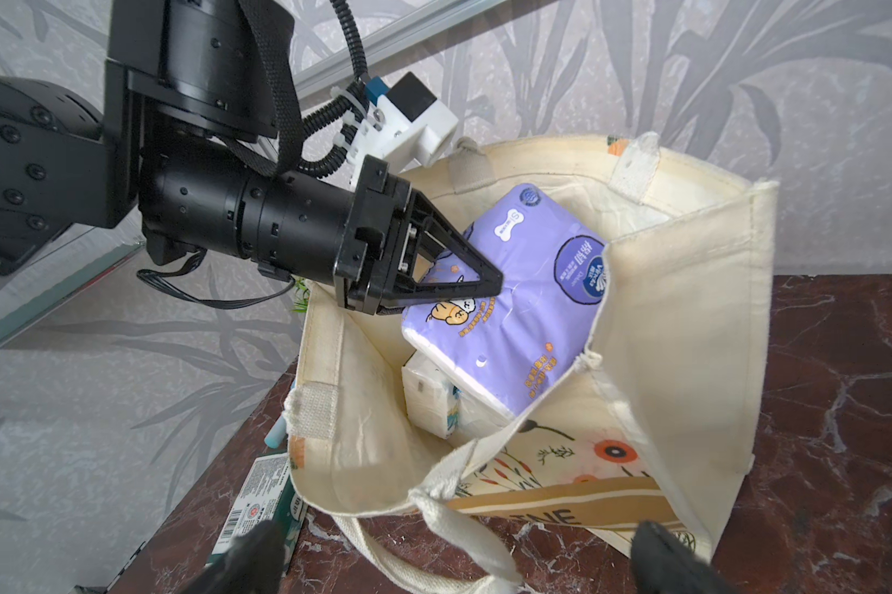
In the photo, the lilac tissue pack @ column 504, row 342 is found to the right of the gripper.
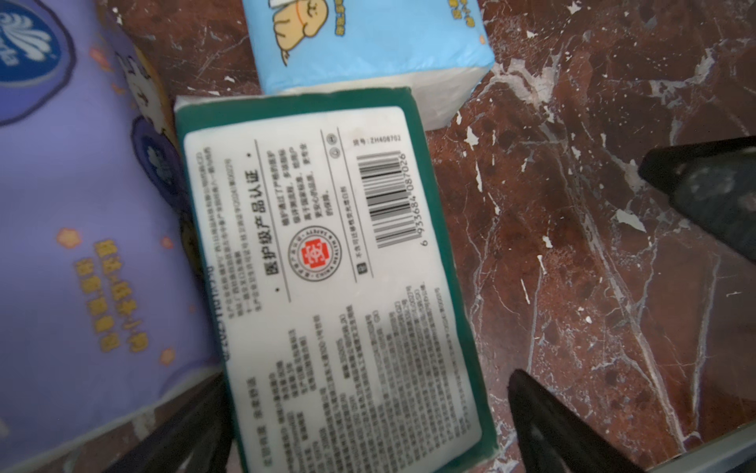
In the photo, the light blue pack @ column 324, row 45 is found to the left of the gripper.
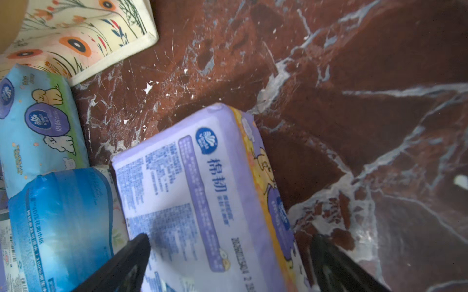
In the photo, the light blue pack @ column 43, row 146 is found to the left of the gripper.
